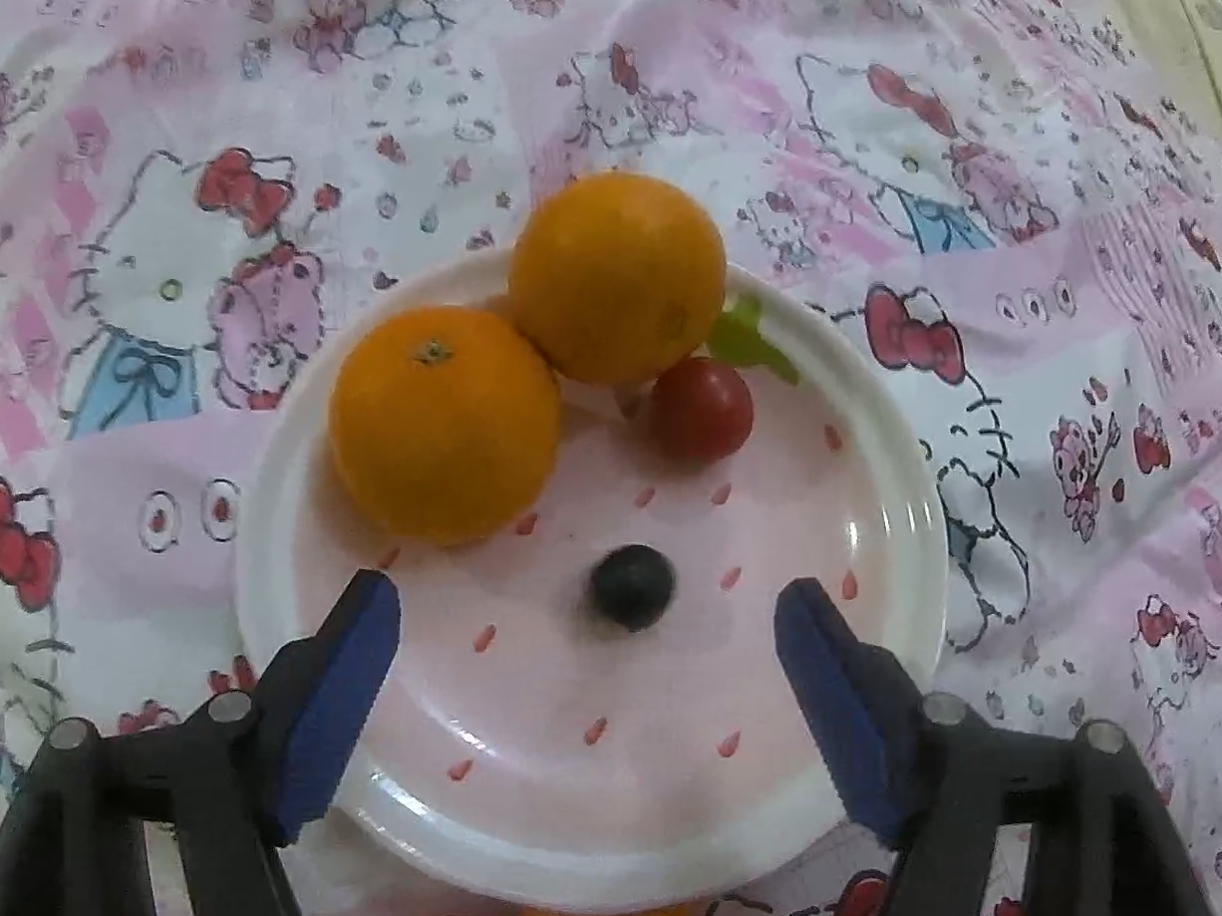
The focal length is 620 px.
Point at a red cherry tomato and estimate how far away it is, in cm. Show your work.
Location: (700, 408)
Endpoints: (649, 402), (752, 417)
Span in pixels = √((752 − 649)² + (417 − 402)²) = 104 px
Physical span ≈ 3.1 cm
Depth = focal length × physical span / span in pixels = 620 × 3.1 / 104 = 18.5 cm
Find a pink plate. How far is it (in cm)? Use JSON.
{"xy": [539, 754], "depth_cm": 14.7}
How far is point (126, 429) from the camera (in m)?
0.157
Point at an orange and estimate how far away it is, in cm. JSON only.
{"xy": [617, 272], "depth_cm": 15.2}
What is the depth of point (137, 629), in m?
0.136
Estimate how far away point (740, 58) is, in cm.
27.0
